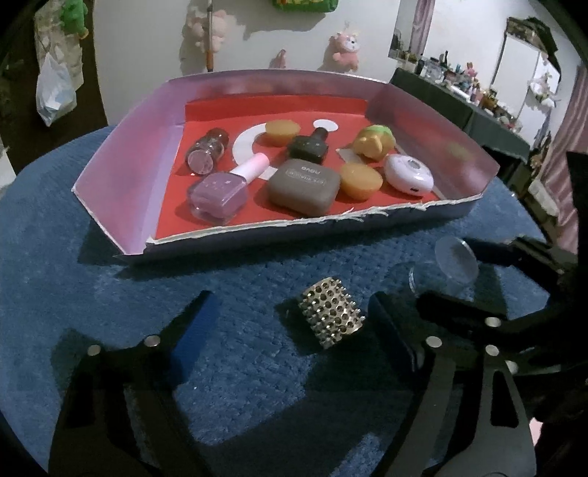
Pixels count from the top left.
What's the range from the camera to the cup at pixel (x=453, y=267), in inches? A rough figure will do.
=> About 4 in from the camera.
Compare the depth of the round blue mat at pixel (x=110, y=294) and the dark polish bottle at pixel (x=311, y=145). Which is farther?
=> My answer is the dark polish bottle.
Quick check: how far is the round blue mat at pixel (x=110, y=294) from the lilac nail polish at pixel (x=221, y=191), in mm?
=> Close to 102 mm.
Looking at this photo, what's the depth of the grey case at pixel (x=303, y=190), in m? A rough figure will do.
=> It's about 0.15 m away.
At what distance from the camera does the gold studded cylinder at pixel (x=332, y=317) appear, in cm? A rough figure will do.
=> Depth: 10 cm.
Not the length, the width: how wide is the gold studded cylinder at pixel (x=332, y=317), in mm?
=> I'd estimate 25 mm.
